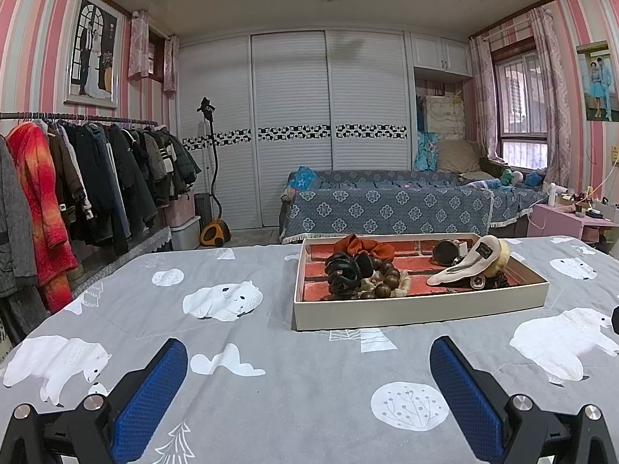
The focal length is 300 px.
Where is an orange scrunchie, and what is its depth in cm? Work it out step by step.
Position in the image: (350, 243)
Edge pixels: (337, 242), (394, 252)
Apparent span = sqrt((394 - 337)^2 + (252 - 242)^2) = 58 px
True span ≈ 9.1 cm
Depth = focal length * true span / apparent span = 300 * 9.1 / 58 = 47.1 cm
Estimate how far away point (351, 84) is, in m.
3.160
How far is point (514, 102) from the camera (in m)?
2.570
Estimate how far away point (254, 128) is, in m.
3.346
